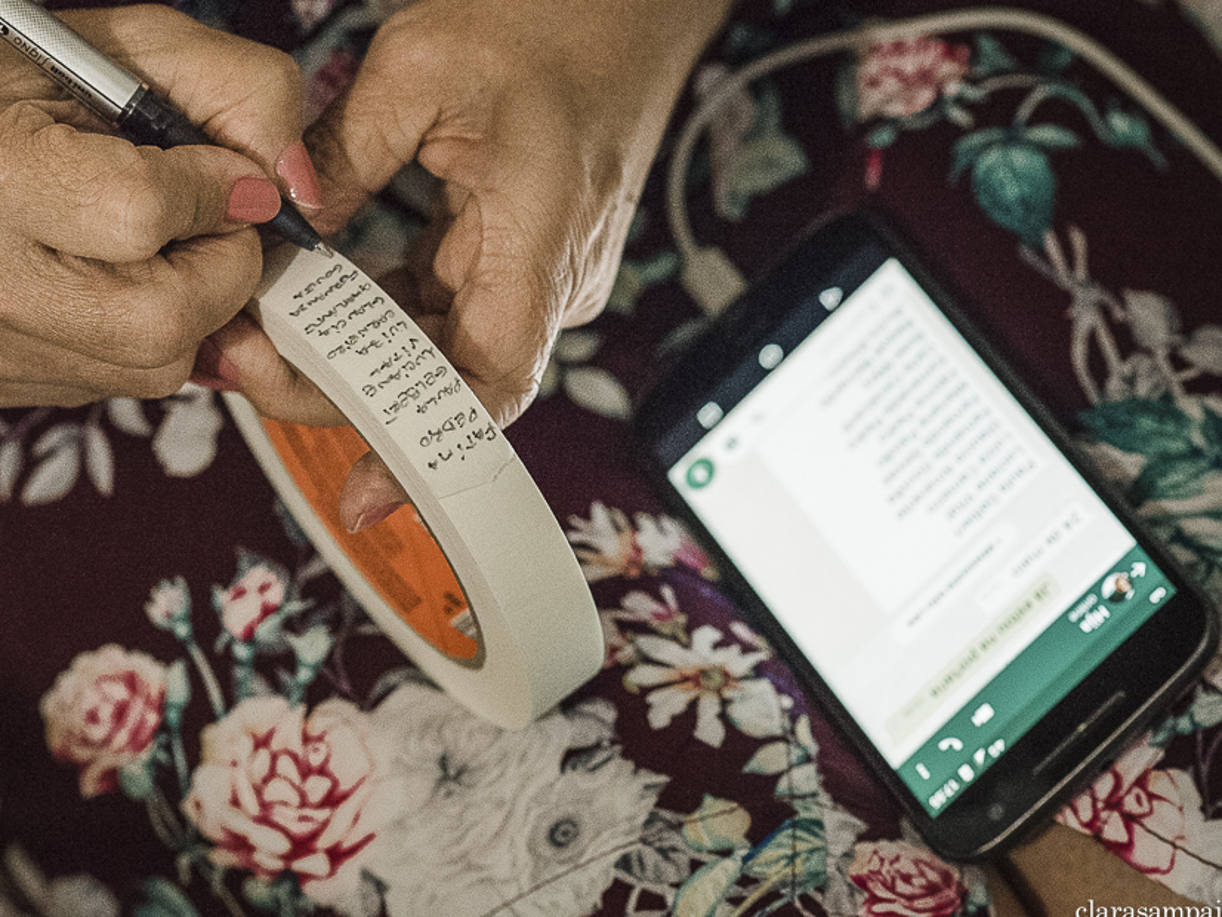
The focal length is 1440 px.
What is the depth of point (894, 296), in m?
0.362
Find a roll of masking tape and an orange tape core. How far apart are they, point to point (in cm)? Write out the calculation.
Roll of masking tape: at (456, 481), depth ≈ 27.8 cm
Orange tape core: at (380, 543), depth ≈ 32.9 cm
Offset across the image ≈ 2.5 cm
Depth offset = 32.9 - 27.8 = 5.1 cm
Straight-line distance = √(offset across the image² + depth offset²) = √(2.5² + 5.1²) = 5.7 cm
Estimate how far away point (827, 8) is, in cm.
42.0
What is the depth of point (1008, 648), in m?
0.346
